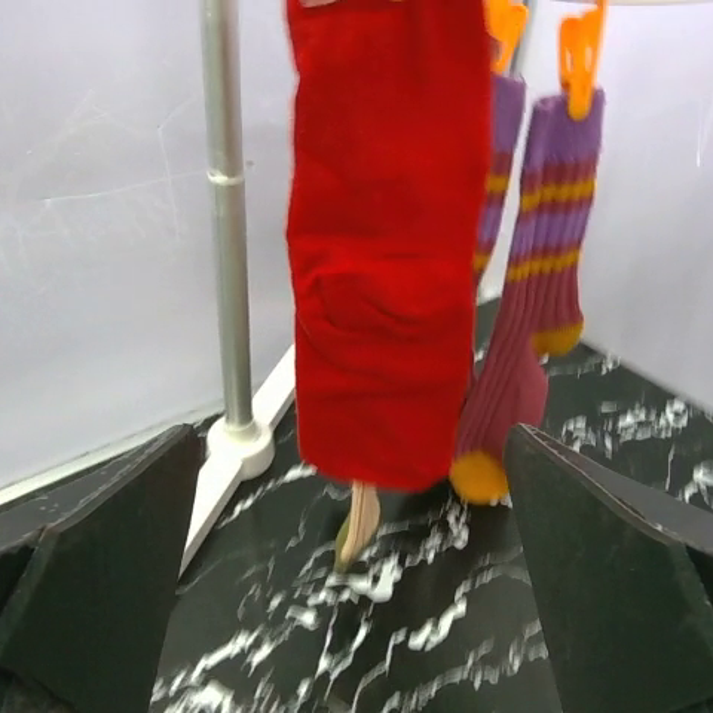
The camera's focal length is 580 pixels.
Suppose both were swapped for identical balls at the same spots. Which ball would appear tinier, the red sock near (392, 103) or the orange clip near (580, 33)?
the orange clip
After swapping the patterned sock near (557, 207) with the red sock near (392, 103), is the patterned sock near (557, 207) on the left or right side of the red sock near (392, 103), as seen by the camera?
left
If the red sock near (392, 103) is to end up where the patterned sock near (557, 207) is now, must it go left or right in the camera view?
right
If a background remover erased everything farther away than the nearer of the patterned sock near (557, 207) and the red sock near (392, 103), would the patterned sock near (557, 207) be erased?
yes
